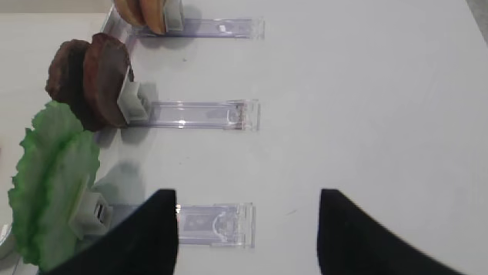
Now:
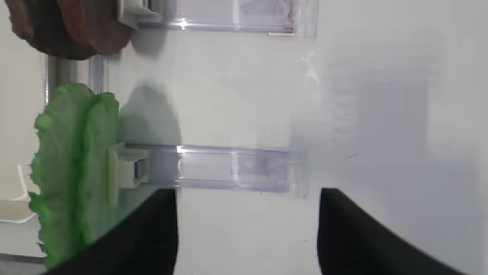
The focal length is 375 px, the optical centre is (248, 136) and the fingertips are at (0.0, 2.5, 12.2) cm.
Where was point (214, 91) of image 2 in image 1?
[179, 166]
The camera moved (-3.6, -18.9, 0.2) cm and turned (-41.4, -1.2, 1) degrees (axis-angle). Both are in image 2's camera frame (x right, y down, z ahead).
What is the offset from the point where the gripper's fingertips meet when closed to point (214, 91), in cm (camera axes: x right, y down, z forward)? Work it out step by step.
In image 1: (179, 166)
Lens distortion: small
Without the rotation = (179, 166) rotated by (41.4, 1.2, -1) degrees = (170, -143)
Parallax in y = -143 - 91 = -234 px
Pixels from centre = -143 - 136 = -279 px
Depth = (focal length * move down - pixels from centre * move ahead) / parallax = (375 * (-18.9) - (-279) * 0.2) / (-234) = (-7087.5 - (-55.8)) / (-234) = -7031.7 / (-234) = 30.1 cm
Right of the camera = (x - centre x) * depth / focal length = (214 - 248) * 30.1 / 375 = -2.7 cm
Down from the camera = (y - centre y) * depth / focal length = (91 - 136) * 30.1 / 375 = -3.6 cm
Offset = (right, down, depth) - fingertips = (-2.7, -3.6, 30.1) - (0.0, 2.5, 12.2) = (-2.7, -6.1, 17.9) cm
Between the fingers? no
